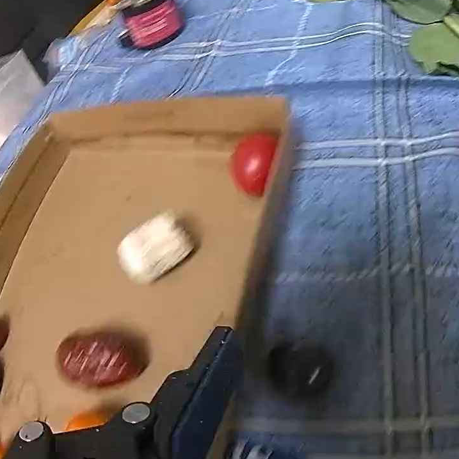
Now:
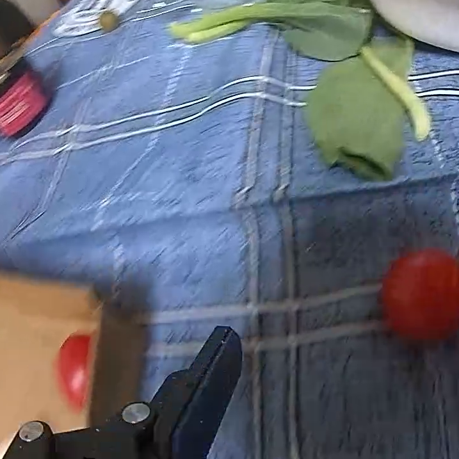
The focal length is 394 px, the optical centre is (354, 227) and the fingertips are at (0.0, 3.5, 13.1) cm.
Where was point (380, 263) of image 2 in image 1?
out of view
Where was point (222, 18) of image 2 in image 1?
out of view
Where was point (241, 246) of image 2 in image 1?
[370, 110]
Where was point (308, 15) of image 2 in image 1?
out of view
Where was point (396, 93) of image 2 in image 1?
out of view
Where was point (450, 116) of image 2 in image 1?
out of view
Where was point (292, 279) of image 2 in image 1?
[407, 128]
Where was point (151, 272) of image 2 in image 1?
[302, 121]
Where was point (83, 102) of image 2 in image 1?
[220, 28]
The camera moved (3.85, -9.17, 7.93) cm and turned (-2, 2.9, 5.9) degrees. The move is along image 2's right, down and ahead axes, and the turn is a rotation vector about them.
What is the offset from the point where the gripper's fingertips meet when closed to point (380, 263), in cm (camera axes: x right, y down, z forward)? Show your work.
Match in image 1: out of view, so can't triangulate
Depth by eye ≈ 15.4 cm
Right of the camera = (x - centre x) · depth / focal length = (380 - 354) · 15.4 / 394 = 1.0 cm
Down from the camera = (y - centre y) · depth / focal length = (263 - 227) · 15.4 / 394 = 1.4 cm
From the fingertips = (right, down, depth) - fingertips = (1.0, 1.4, 15.4) - (0.0, 3.5, 13.1) = (1.0, -2.1, 2.3) cm
Would the fingertips close on that exact spot? no
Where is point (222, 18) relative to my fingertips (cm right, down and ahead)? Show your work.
Match in image 1: out of view, so can't triangulate
Depth by eye ≈ 23.9 cm
Right of the camera ≈ -9.4 cm
Down from the camera ≈ -14.8 cm
From the fingertips = (right, down, depth) - fingertips = (-9.4, -14.8, 23.9) - (0.0, 3.5, 13.1) = (-9.4, -18.3, 10.8) cm
Would the fingertips close on that exact spot? no
